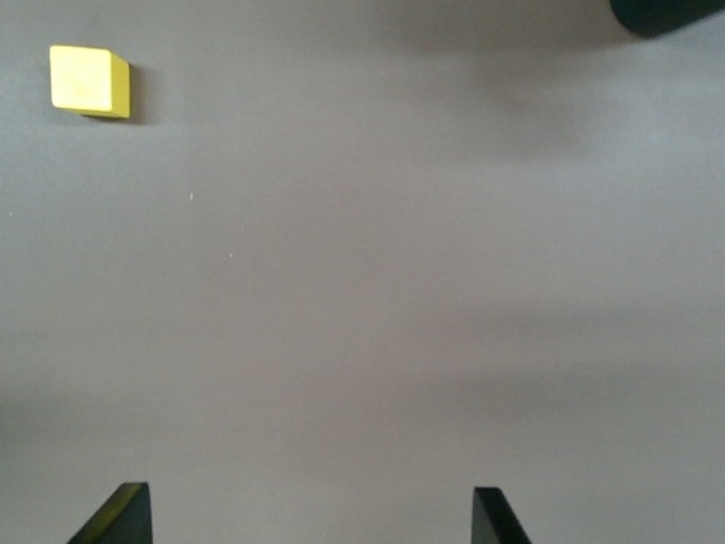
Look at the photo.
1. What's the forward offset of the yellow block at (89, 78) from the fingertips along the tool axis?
Around 31.7 cm forward.
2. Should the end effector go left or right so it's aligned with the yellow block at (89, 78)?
Left, no doubt.
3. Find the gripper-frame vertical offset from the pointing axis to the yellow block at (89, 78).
Shift 21.0 cm up.
